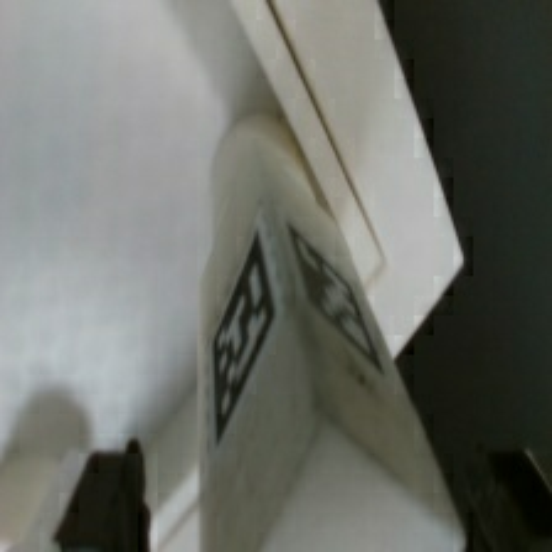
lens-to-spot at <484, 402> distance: 0.192 m
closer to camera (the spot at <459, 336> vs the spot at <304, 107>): the spot at <304, 107>
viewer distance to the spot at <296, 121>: 0.106 m
